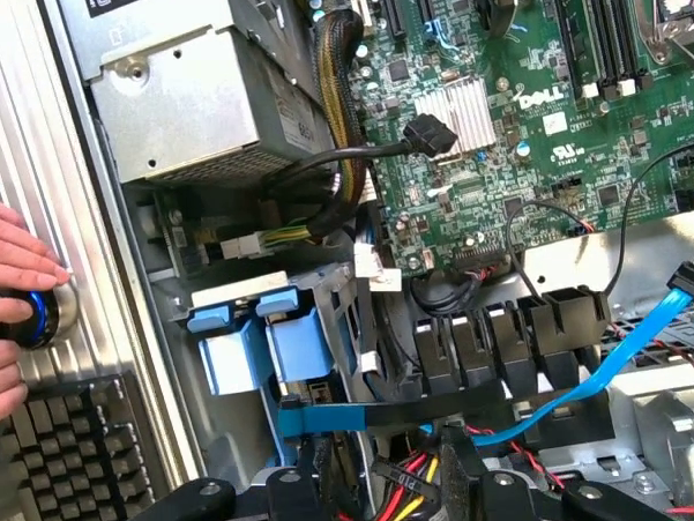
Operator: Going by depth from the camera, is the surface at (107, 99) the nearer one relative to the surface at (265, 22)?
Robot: yes
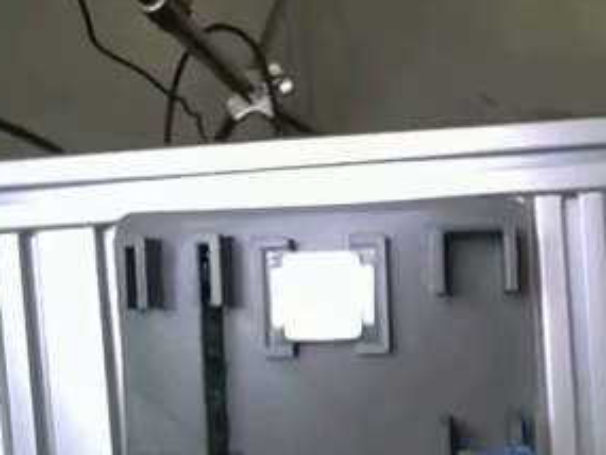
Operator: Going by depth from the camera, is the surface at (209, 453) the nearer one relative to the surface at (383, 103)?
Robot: yes
